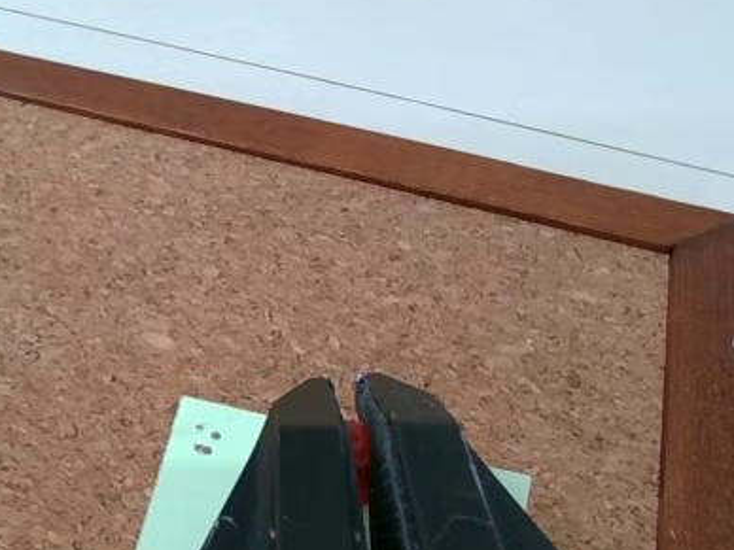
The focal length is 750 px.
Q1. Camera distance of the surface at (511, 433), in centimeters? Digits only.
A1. 13.8

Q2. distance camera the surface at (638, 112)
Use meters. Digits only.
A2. 0.240

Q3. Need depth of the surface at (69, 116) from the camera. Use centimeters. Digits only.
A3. 19.4

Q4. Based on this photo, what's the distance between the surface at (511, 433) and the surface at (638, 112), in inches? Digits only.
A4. 5.5

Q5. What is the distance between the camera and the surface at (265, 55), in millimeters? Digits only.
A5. 248

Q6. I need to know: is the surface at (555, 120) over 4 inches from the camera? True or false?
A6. True.

